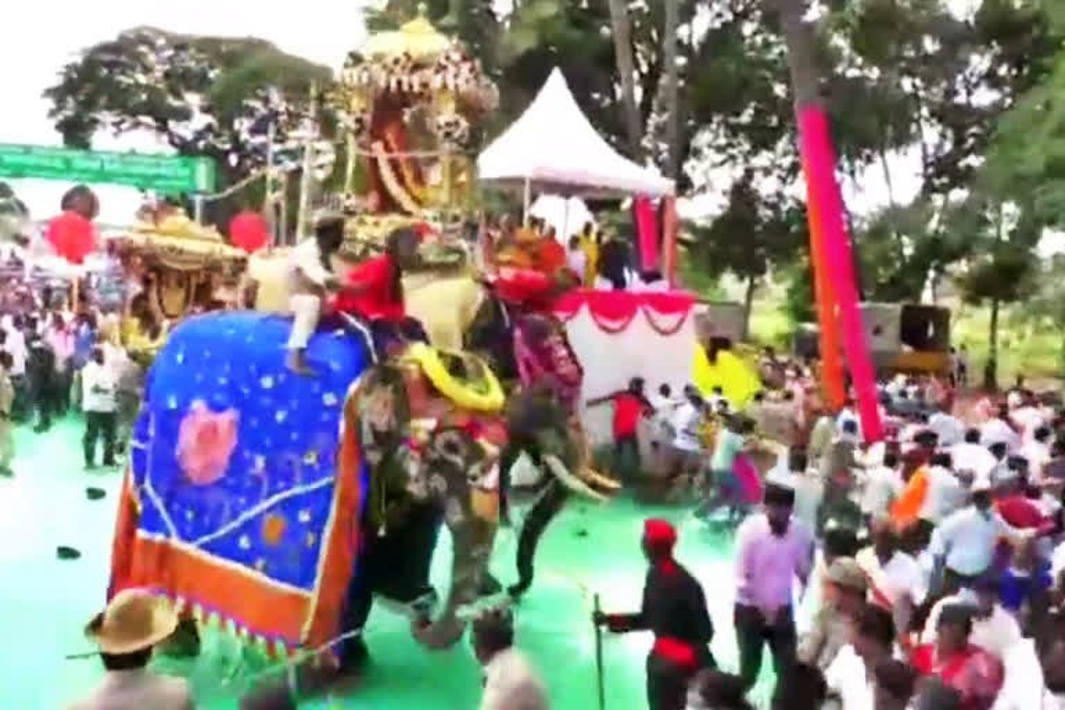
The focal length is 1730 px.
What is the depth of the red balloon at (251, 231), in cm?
1219.5
